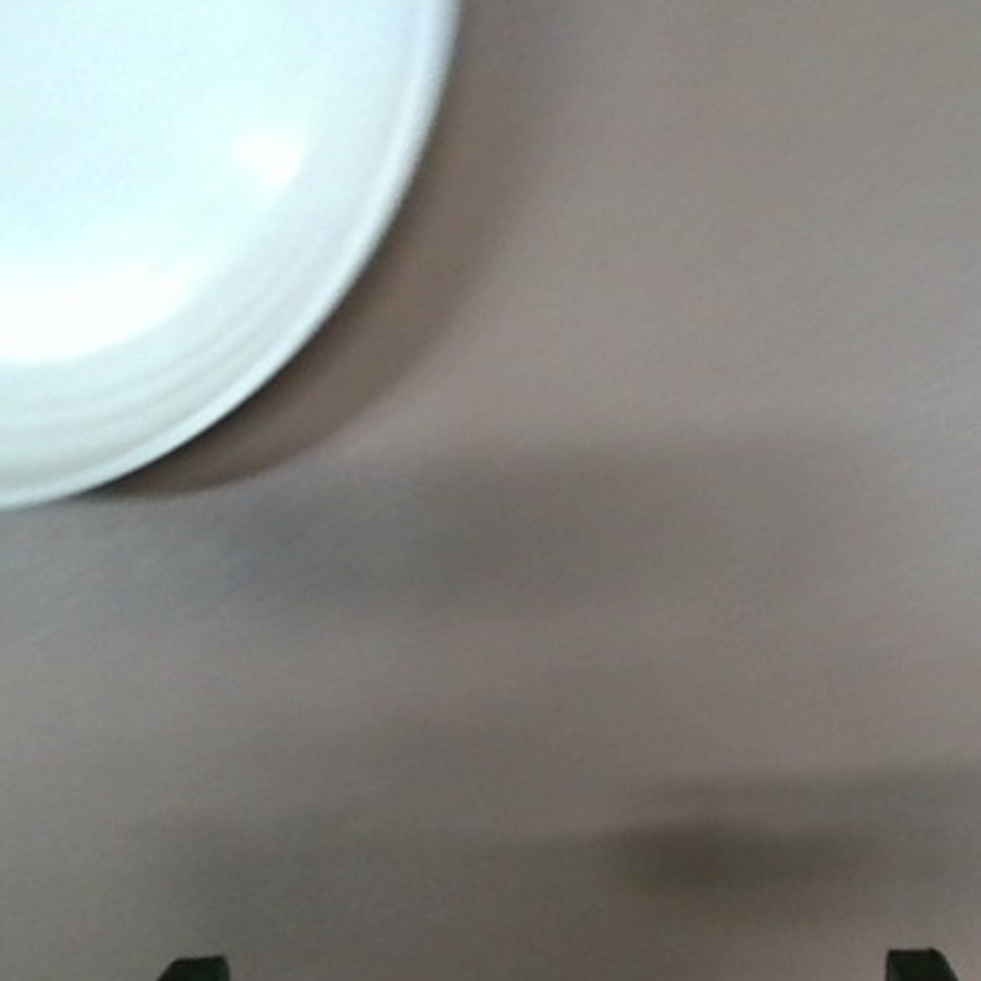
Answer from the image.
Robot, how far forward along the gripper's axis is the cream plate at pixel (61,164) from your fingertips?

71 mm.

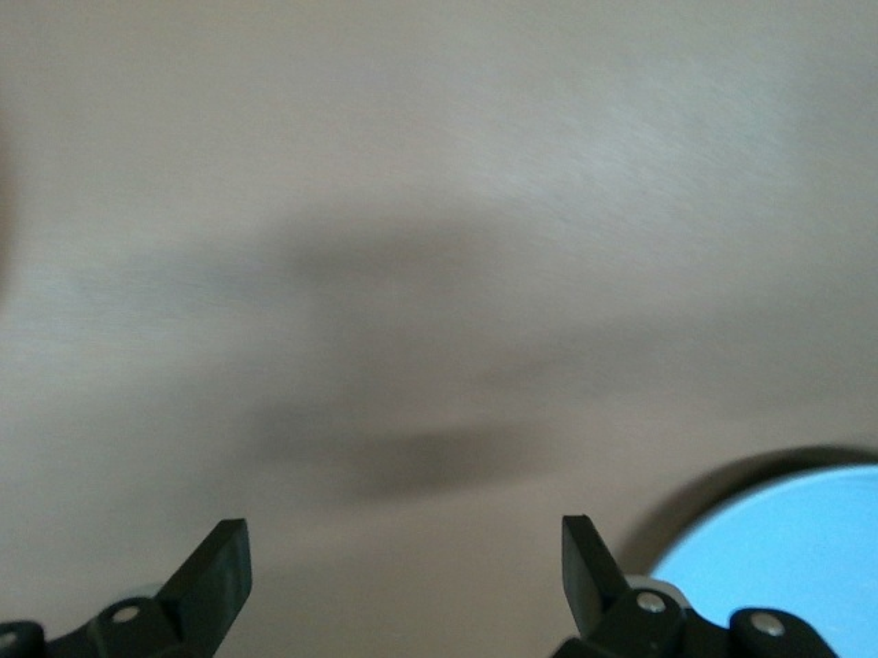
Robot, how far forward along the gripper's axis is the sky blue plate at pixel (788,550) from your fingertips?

67 mm.

